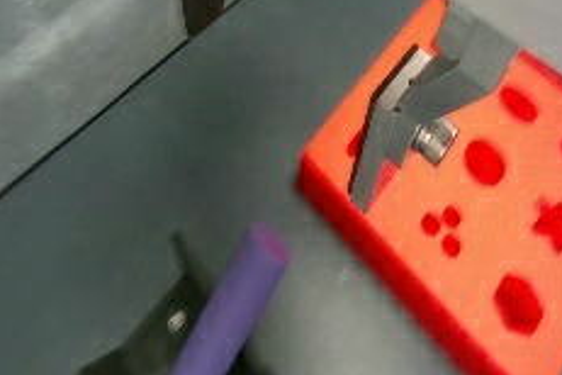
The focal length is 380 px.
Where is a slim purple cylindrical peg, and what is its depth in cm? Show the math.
Pixel: (259, 261)
Opposite edges: (188, 341), (231, 364)
Span in pixels = √((231 - 188)² + (364 - 341)²) = 49 px
Physical span ≈ 3.1 cm
Depth = focal length × physical span / span in pixels = 380 × 3.1 / 49 = 24.0 cm
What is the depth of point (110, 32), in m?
0.405
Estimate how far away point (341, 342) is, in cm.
33.0
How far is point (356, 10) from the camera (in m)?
0.475
